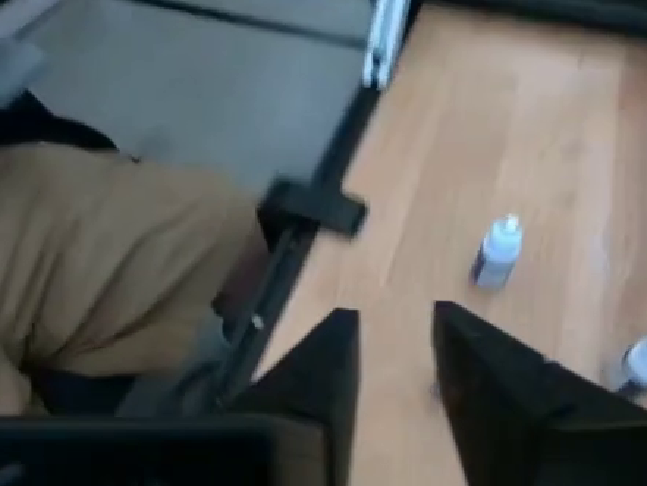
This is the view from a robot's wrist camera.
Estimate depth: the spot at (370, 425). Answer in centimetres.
21.8 cm

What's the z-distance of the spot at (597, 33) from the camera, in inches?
14.3 in

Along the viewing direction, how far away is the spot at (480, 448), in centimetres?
7.6 cm

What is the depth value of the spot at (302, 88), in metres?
1.602 m

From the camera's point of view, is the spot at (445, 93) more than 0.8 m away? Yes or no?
no

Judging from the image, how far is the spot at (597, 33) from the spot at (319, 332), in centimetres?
39.9 cm

